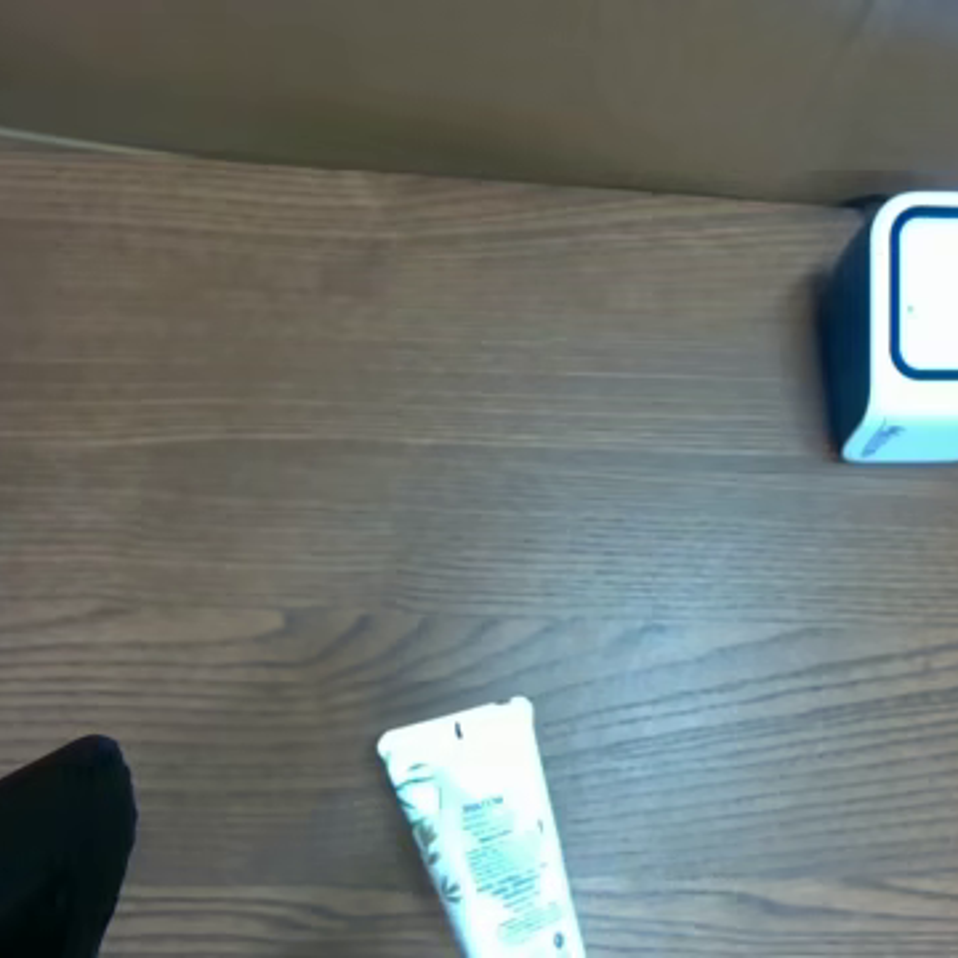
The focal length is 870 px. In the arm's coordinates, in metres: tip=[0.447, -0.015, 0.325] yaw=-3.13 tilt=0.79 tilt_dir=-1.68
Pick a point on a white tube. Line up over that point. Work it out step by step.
White tube: at (464, 762)
Spot straight below the gripper: (482, 777)
Error right in the image ≈ -0.008 m
Error up in the image ≈ 0.006 m
Image right, in the arm's axes = (cos(yaw), sin(yaw)) = (cos(-3.13), sin(-3.13)) = (-1.000, -0.012)
Image up, in the arm's axes = (-sin(yaw), cos(yaw)) = (0.012, -1.000)
Move = error right × image right + error up × image up = -0.008 × (-1.000, -0.012) + 0.006 × (0.012, -1.000) = (0.008, -0.006) m
New position = tip + move = (0.447, -0.015) + (0.008, -0.006) = (0.455, -0.021) m
Length of the move = √(0.008² + (-0.006)²) = 0.010 m
Lined up before moving (within 0.02 m)? 0.010 < 0.02, so yes
